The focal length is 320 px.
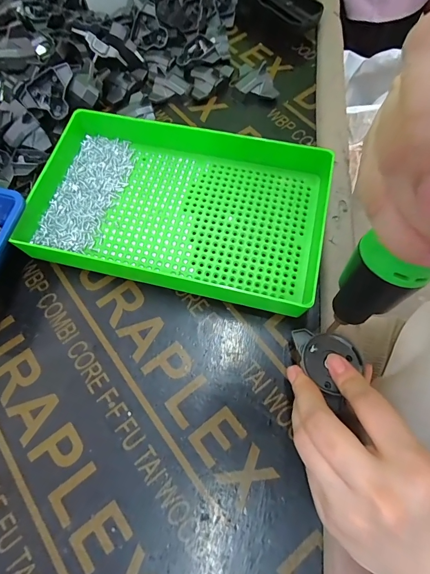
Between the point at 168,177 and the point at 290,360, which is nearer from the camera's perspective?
the point at 290,360

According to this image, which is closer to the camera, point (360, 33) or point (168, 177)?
point (168, 177)

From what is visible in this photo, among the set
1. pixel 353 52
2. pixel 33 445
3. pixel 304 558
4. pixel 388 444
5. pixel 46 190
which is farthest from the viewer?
pixel 353 52

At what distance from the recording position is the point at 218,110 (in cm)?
35.4

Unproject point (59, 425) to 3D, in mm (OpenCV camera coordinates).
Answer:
(-115, 102, 236)

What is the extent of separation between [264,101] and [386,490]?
1.184 feet

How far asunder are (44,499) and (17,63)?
1.342 feet

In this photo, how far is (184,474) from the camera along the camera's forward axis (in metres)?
0.22

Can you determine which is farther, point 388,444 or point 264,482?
point 264,482

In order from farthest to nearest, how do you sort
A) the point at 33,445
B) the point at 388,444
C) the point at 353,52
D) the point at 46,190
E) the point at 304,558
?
1. the point at 353,52
2. the point at 46,190
3. the point at 33,445
4. the point at 304,558
5. the point at 388,444

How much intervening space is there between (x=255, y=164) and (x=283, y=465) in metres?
0.25

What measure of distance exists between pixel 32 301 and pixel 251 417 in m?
0.21

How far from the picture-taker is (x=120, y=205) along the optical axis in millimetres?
290

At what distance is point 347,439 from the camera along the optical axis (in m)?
0.17

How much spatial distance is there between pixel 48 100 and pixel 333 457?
40.6 centimetres

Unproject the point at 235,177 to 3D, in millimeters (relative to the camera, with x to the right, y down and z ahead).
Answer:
(19, -104, 301)

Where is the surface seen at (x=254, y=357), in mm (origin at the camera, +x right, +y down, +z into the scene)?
(31, 55, 251)

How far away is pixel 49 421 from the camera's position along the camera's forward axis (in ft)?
0.78

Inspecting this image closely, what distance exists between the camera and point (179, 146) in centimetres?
30.9

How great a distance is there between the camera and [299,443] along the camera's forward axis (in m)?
0.19

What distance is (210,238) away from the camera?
276 mm

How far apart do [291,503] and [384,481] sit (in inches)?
3.30

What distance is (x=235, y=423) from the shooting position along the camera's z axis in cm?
23.3
